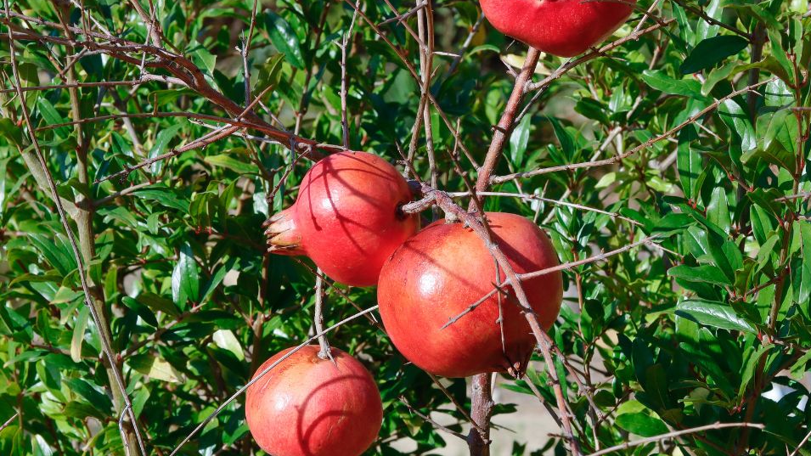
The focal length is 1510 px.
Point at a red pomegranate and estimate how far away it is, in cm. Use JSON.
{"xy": [460, 298], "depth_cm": 73.1}
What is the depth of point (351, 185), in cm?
76.2
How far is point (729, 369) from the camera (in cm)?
92.1
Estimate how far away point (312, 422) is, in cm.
81.0
